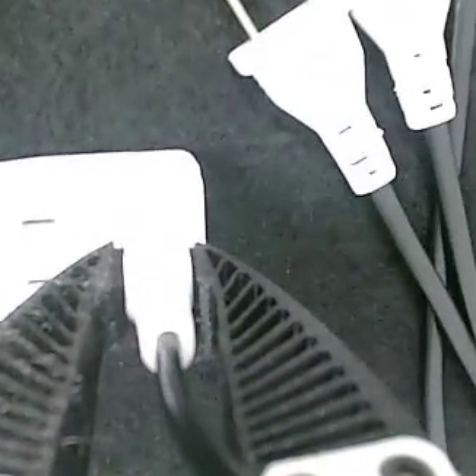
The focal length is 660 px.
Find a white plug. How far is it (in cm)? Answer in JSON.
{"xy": [304, 59], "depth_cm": 12.2}
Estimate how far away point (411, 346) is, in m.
0.152
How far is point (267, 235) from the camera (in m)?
0.142
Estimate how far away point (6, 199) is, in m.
0.129
